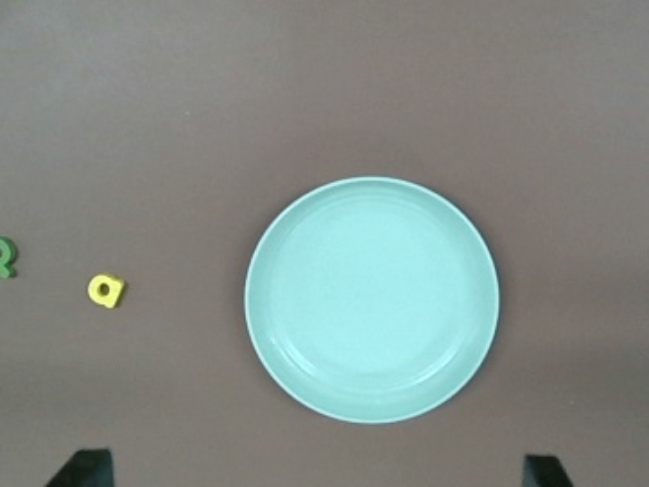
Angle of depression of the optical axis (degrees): 79°
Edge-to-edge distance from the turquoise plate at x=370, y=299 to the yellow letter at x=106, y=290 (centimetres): 10 centimeters
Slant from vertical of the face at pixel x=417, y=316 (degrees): 89°
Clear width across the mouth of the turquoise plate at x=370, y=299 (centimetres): 19 centimeters
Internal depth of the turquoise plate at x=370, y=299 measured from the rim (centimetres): 2 centimeters
